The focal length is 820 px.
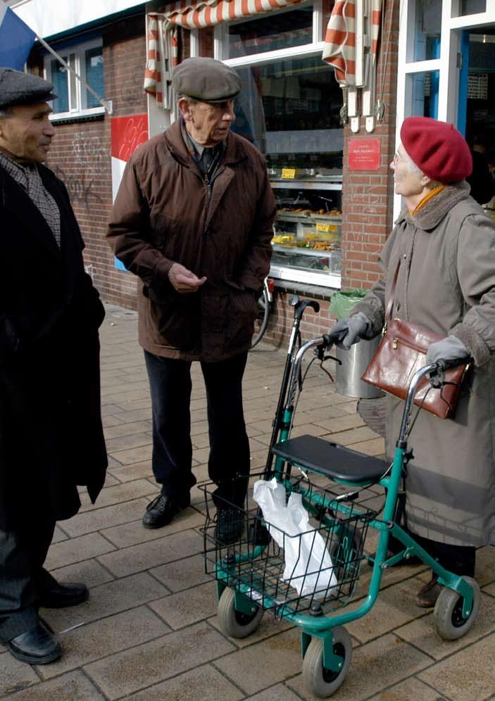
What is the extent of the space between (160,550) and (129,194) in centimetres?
165

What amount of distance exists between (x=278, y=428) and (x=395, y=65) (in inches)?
163

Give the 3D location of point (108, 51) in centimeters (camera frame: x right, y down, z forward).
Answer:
(-170, -365, 1003)

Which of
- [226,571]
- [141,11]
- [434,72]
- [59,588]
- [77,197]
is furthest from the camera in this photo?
[77,197]

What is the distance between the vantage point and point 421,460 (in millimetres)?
3182

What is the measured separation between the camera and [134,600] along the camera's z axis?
343 cm

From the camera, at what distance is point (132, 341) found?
8664mm

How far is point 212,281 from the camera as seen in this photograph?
376 cm

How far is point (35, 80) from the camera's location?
9.77 ft

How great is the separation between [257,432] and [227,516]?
7.36ft

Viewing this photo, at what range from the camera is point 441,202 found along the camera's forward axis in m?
3.03

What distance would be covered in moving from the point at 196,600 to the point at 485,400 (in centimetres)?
144

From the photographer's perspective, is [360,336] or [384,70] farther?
[384,70]

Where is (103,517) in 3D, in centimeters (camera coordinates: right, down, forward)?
(-74, 86, 421)

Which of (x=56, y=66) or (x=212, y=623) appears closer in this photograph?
(x=212, y=623)

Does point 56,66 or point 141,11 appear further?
point 56,66

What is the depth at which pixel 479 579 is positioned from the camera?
356cm

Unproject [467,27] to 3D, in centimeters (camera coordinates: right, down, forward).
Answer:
(158, -232, 589)

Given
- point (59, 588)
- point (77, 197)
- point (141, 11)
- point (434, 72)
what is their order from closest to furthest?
1. point (59, 588)
2. point (434, 72)
3. point (141, 11)
4. point (77, 197)

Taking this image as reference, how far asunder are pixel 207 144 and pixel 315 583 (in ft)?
6.49

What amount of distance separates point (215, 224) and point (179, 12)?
17.8ft

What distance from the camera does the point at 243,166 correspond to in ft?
12.5

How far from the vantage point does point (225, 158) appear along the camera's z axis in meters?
3.74
